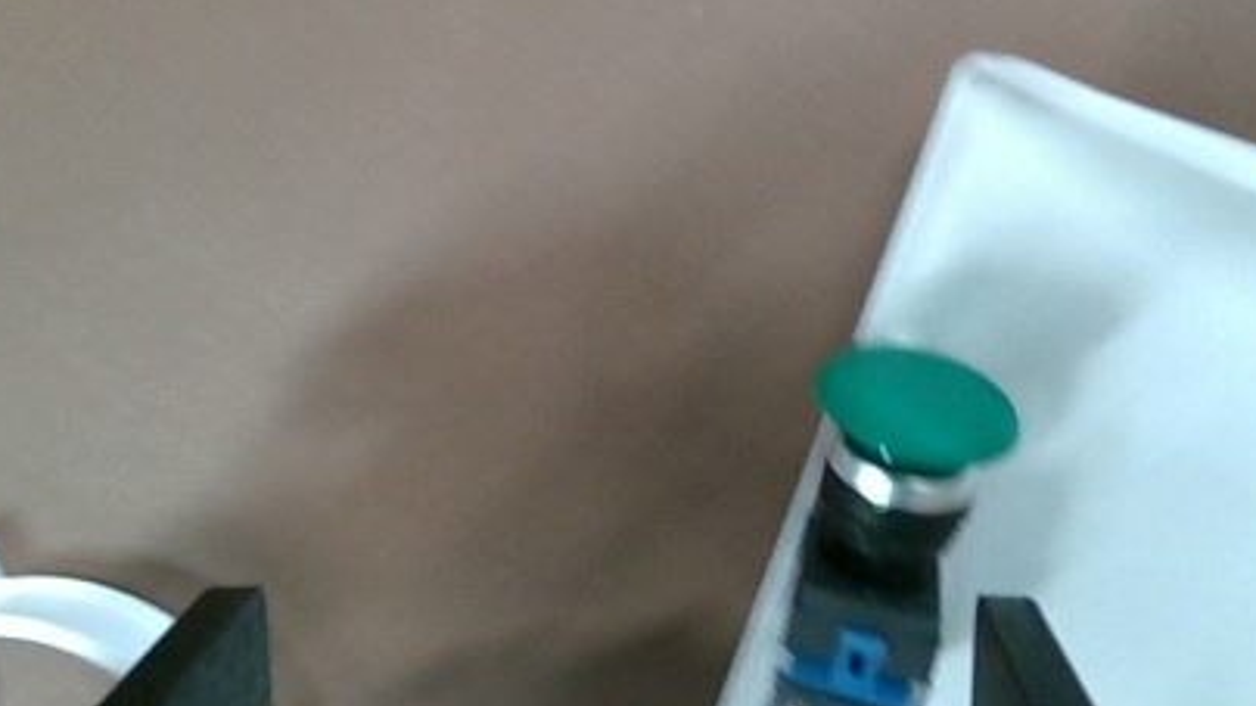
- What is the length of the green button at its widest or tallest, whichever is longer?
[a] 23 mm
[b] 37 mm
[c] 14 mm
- [b] 37 mm
